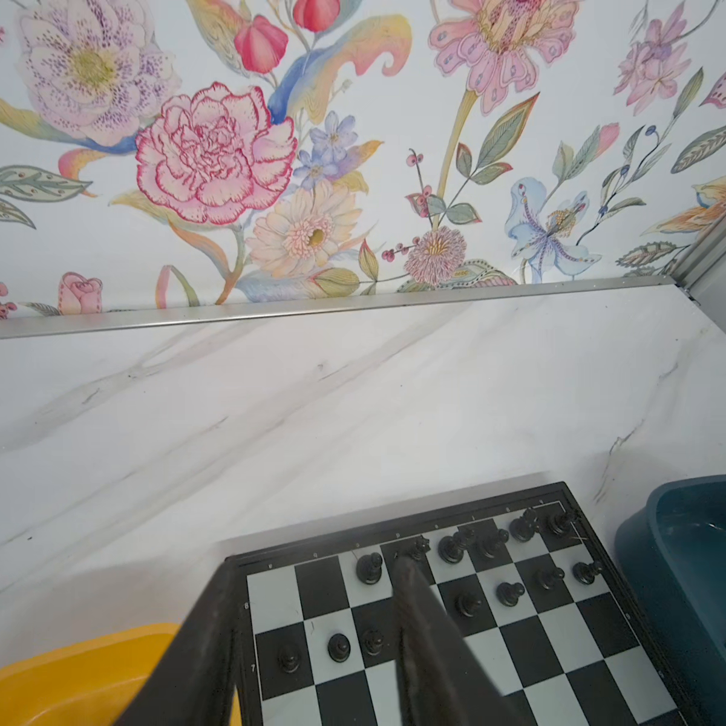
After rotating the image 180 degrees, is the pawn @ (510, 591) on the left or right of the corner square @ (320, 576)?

left

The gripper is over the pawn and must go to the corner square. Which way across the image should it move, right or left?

left

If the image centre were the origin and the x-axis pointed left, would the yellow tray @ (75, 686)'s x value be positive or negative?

positive

